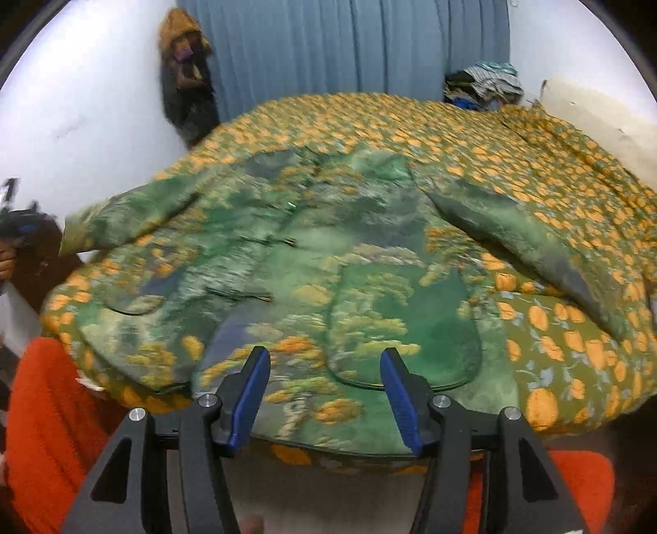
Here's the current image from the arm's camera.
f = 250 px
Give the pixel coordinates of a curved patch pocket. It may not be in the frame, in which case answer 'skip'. (411, 329)
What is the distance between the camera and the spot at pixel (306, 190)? 42.7 cm
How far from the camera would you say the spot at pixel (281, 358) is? 20.1 cm
